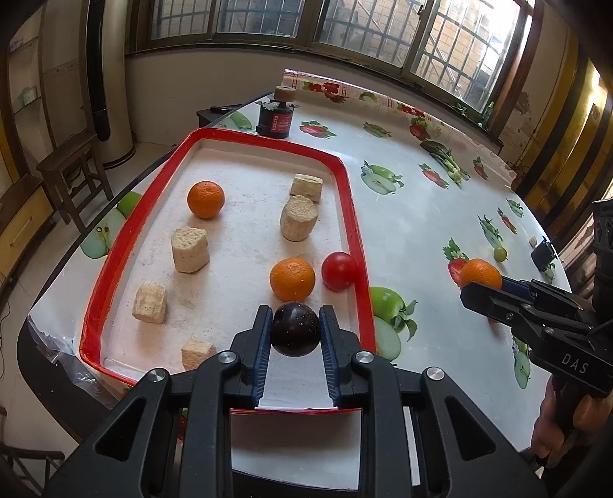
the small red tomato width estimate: 3 cm.
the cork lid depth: 32 cm.
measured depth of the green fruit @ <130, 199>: 20 cm.
